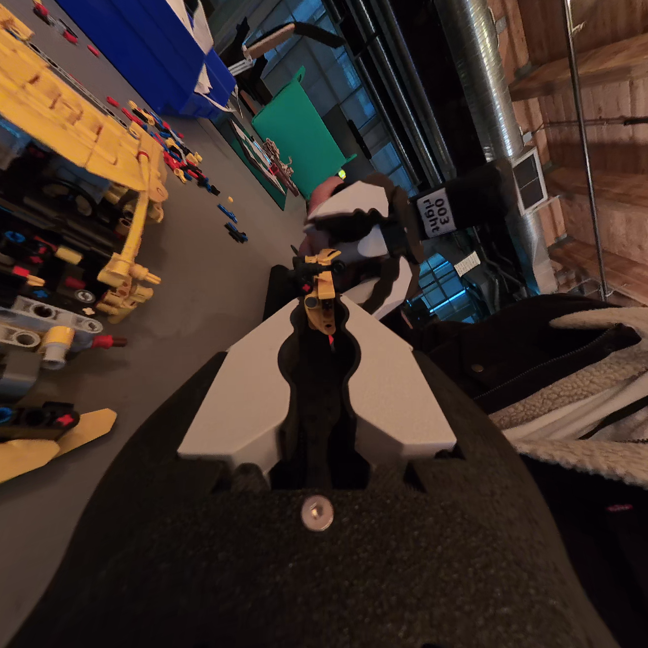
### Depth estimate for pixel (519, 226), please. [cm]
376.0

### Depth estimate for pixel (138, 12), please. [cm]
31.7

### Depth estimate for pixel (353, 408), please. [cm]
7.4

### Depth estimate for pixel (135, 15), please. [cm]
31.8

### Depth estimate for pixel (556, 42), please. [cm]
277.6

